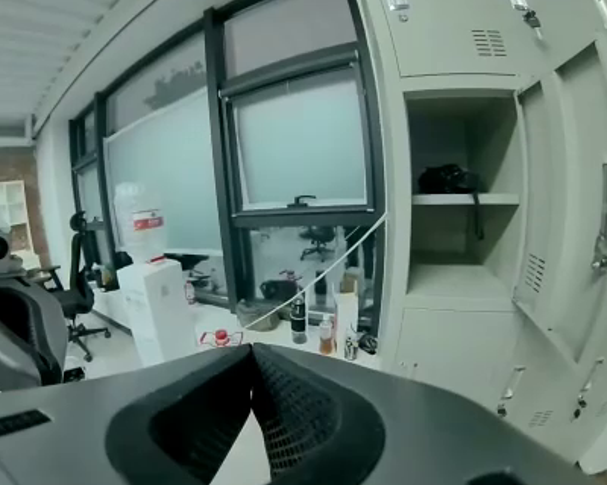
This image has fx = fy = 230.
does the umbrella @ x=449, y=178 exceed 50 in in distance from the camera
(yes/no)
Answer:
No.
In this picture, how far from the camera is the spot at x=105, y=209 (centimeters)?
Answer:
190.7 cm.
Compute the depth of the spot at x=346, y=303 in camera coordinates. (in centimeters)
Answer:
111.1 cm.
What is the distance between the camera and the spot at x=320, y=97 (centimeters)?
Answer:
113.6 cm.
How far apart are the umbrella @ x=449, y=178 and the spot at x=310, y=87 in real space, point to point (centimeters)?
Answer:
98.0 cm.
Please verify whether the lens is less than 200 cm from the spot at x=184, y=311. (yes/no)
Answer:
Yes.
